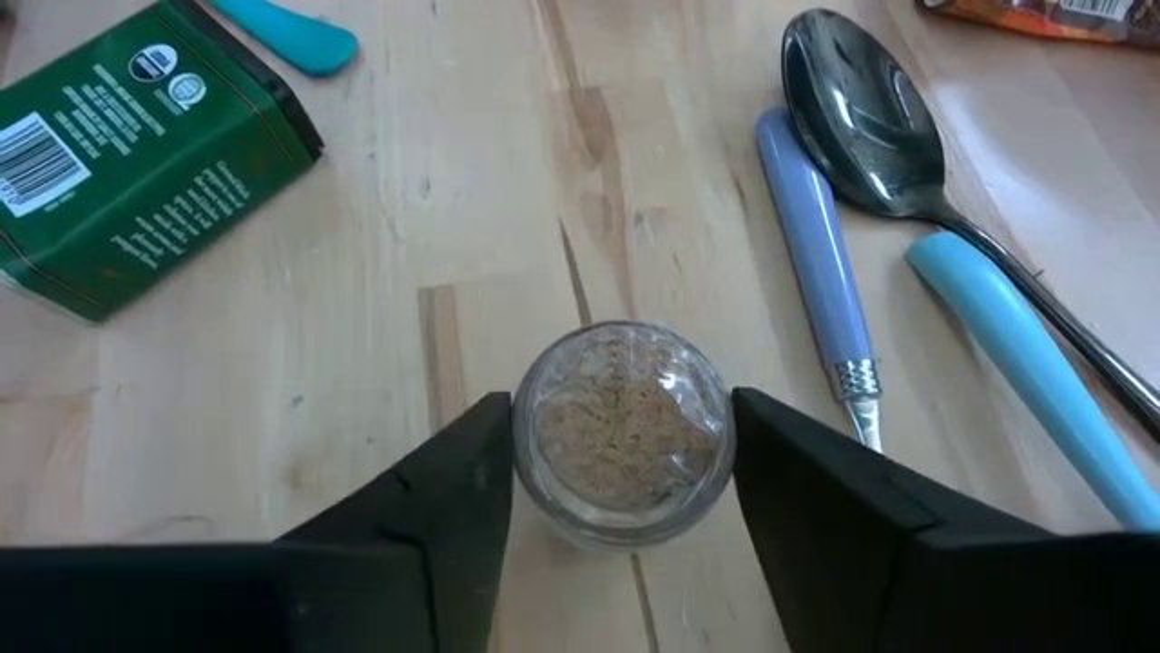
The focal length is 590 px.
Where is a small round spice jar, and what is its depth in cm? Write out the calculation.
Position in the image: (626, 438)
Edge pixels: (625, 321), (625, 548)
Size in pixels = 548 - 321 = 227 px
Physical size: about 3.8 cm
Depth = focal length * physical size / size in pixels = 590 * 3.8 / 227 = 9.9 cm
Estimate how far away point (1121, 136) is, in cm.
18.8
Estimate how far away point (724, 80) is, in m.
0.197
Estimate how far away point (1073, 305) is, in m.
0.165
